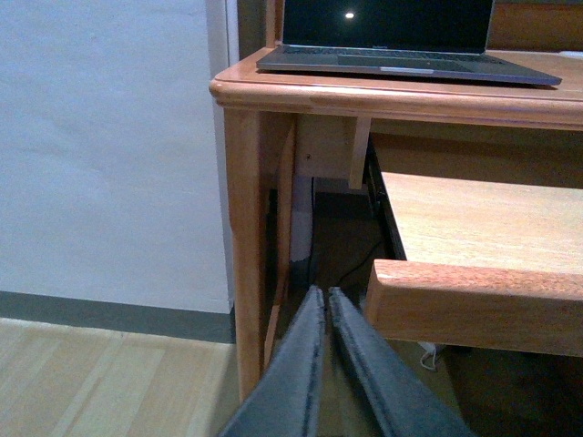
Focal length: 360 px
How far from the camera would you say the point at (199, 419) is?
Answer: The camera is 786 millimetres from the point at (199, 419).
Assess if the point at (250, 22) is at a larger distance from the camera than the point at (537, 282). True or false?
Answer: true
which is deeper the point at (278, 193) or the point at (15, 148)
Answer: The point at (278, 193) is further.
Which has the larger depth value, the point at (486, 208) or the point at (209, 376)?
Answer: The point at (209, 376) lies farther out.
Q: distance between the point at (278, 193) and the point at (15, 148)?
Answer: Best guess: 550 millimetres.
